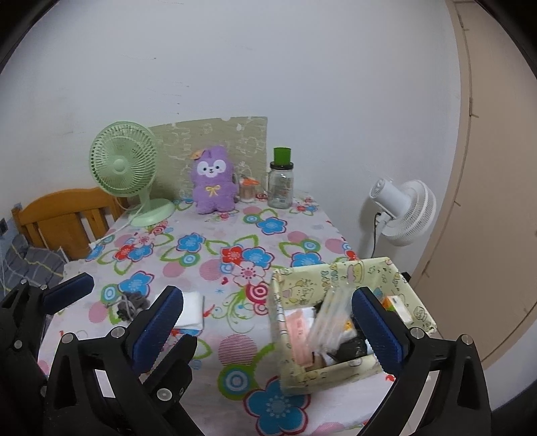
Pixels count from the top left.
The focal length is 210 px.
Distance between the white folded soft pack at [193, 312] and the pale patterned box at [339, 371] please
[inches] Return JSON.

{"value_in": 9.4}

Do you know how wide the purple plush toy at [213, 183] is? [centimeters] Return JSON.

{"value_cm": 12.7}

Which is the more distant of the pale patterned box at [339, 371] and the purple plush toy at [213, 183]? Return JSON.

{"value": "purple plush toy"}

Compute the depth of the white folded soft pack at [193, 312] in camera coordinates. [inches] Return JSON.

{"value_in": 11.9}

